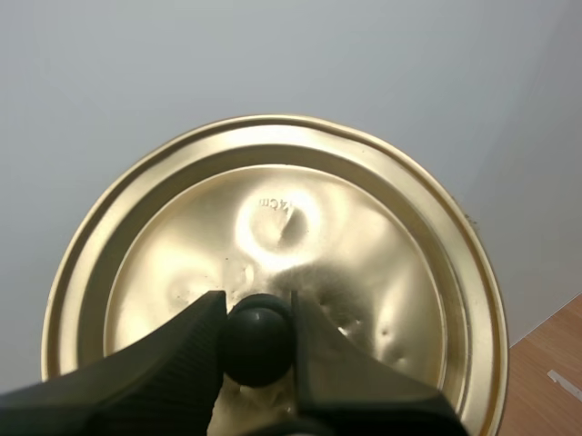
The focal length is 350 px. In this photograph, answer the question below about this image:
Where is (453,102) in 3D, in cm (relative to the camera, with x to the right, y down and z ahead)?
(15.6, -11.4, 35.1)

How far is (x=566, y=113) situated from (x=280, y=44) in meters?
0.356

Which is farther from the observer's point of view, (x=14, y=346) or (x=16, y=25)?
(x=14, y=346)

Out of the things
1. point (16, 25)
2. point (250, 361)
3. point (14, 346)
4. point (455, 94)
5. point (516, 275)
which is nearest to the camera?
point (250, 361)

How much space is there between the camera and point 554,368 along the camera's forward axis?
0.507 meters

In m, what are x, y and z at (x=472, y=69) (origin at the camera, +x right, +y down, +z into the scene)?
(0.173, -0.144, 0.346)

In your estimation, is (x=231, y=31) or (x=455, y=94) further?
(x=455, y=94)

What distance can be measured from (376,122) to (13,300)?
34.8 centimetres

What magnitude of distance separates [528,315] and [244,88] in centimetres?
54.7

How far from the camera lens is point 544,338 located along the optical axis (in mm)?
543

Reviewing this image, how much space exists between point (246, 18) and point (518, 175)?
1.172ft

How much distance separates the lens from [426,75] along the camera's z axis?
0.330 m

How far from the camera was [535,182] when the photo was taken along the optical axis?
0.437 metres

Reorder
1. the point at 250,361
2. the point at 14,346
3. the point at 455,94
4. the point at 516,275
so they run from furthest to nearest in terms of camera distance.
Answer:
the point at 516,275 → the point at 455,94 → the point at 14,346 → the point at 250,361

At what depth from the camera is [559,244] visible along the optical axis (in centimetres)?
50.6

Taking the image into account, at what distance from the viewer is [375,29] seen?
30.0 centimetres

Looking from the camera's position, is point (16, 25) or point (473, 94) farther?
point (473, 94)

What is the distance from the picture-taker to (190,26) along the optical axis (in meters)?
0.261

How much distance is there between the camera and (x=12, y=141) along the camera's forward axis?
25.3 cm

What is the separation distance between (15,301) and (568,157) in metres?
0.615

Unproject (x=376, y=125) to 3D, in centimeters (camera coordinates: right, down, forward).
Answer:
(7.4, -8.4, 32.9)

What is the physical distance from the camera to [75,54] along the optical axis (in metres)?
0.246

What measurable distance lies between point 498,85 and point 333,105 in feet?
0.628
